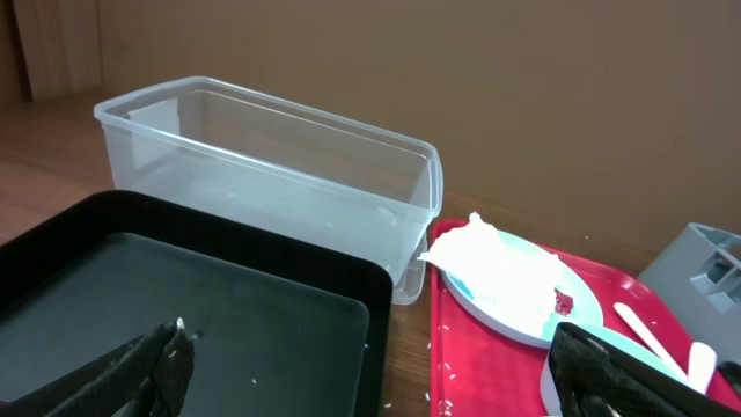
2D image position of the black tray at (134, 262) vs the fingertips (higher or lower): Higher.
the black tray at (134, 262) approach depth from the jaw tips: 0.194 meters.
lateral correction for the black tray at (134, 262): Left.
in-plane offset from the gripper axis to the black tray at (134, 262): Left by 0.201 meters / down by 0.108 meters.
